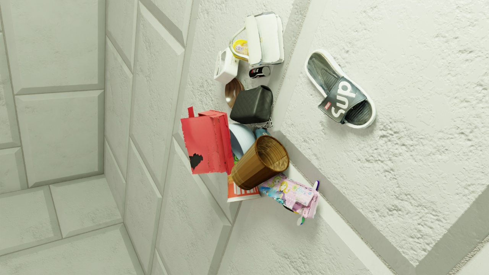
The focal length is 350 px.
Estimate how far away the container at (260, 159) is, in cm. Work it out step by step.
Edges: (231, 177), (285, 148)
True span ≈ 20.0 cm
Apparent span = √((285 − 231)² + (177 − 148)²) = 61 px
Depth = focal length × true span ÷ apparent span = 350 × 20.0 ÷ 61 = 114.8 cm
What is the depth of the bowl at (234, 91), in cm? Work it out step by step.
Edges: (240, 81), (226, 102)
True span ≈ 9.2 cm
Apparent span = √((240 − 226)² + (102 − 81)²) = 25 px
Depth = focal length × true span ÷ apparent span = 350 × 9.2 ÷ 25 = 128.8 cm
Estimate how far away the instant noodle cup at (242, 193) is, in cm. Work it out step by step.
Edges: (227, 196), (260, 196)
True span ≈ 12.4 cm
Apparent span = 260 − 227 = 33 px
Depth = focal length × true span ÷ apparent span = 350 × 12.4 ÷ 33 = 131.5 cm
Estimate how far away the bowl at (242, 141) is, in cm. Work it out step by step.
Edges: (239, 123), (239, 159)
True span ≈ 12.9 cm
Apparent span = 159 − 123 = 36 px
Depth = focal length × true span ÷ apparent span = 350 × 12.9 ÷ 36 = 125.4 cm
